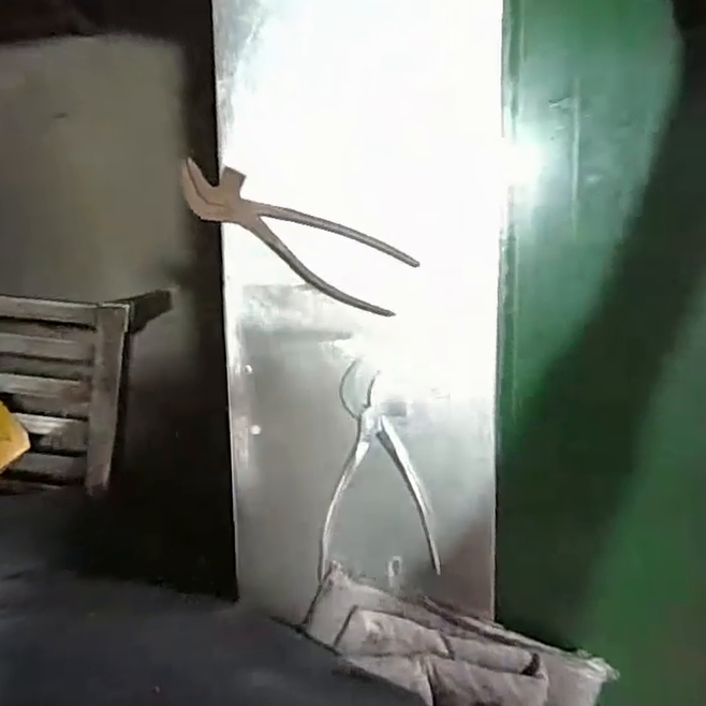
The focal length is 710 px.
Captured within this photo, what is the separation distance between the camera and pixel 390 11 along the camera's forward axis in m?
0.560

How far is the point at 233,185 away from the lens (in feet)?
1.824

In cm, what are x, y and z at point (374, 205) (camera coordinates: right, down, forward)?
(1.8, -11.9, 57.3)

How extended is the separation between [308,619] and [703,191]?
0.500 m

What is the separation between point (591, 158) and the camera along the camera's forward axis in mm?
591

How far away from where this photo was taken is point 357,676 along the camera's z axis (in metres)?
0.576

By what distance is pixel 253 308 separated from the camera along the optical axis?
572 millimetres

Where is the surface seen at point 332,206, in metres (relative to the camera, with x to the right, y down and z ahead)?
(-0.017, -0.117, 0.571)

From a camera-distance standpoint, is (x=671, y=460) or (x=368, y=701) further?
(x=671, y=460)

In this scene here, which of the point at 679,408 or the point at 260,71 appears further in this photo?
the point at 679,408

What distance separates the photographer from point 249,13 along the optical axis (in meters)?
0.546

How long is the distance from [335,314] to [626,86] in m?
0.301

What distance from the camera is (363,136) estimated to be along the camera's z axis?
0.571m

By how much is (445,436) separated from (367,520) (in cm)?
10.2

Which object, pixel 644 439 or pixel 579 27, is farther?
pixel 644 439

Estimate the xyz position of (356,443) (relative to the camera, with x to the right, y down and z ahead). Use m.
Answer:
(0.003, 0.074, 0.584)

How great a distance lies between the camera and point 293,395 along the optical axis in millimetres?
586

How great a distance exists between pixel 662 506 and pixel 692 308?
7.10 inches

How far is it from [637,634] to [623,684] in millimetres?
44

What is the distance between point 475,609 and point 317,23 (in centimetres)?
49.2

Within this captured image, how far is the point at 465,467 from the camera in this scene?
588 mm
